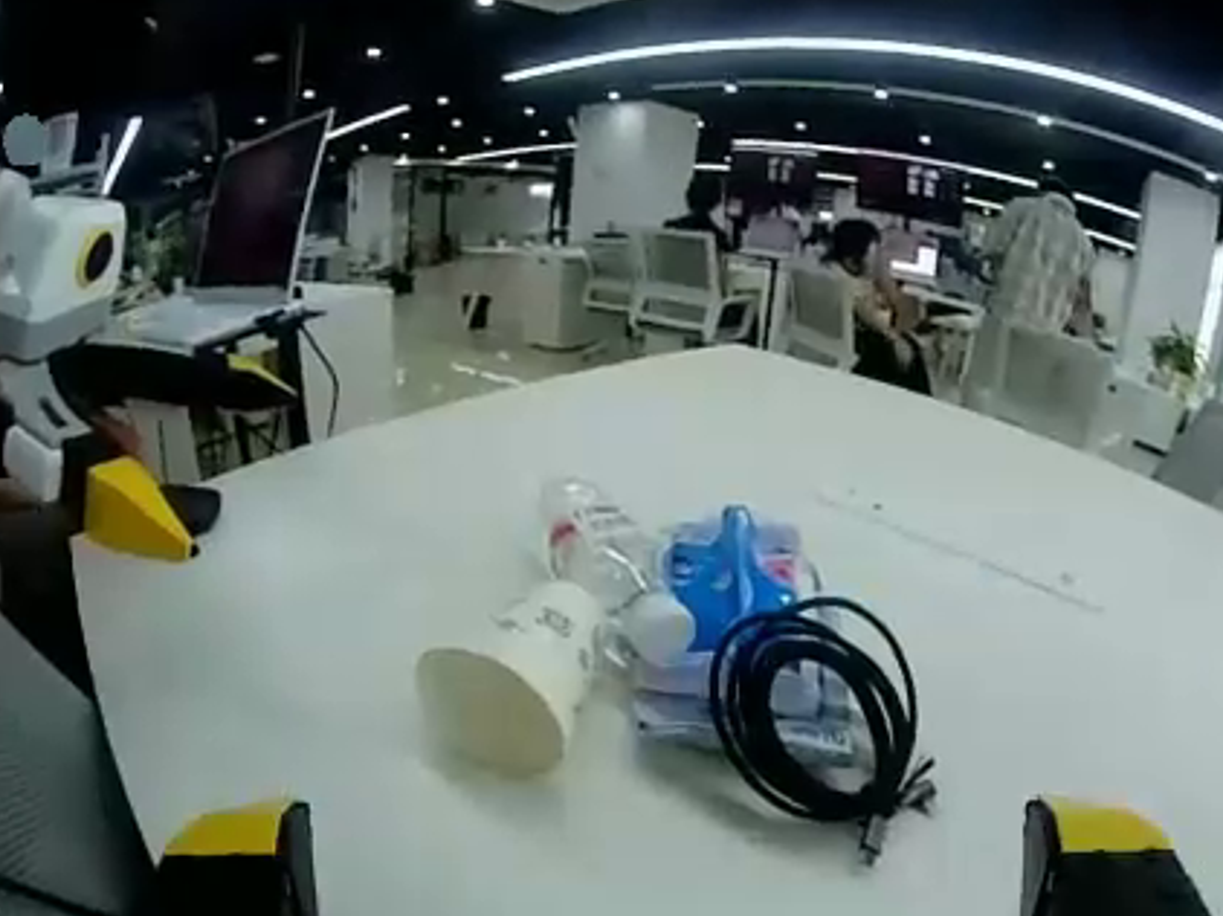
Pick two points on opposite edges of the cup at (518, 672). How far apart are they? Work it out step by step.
Actual size ≈ 6.5 cm
Edge pixels: (490, 622), (564, 753)
Apparent size = √((564 - 490)² + (753 - 622)²) = 150 px
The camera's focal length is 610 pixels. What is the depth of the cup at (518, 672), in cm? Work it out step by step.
Depth = focal length · actual size / apparent size = 610 · 6.5 / 150 = 26.4 cm
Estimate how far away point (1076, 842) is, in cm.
8.1
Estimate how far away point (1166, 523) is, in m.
0.64
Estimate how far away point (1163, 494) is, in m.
0.76
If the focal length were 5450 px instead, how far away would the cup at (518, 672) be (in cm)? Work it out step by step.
Depth = focal length · actual size / apparent size = 5450 · 6.5 / 150 = 236.2 cm
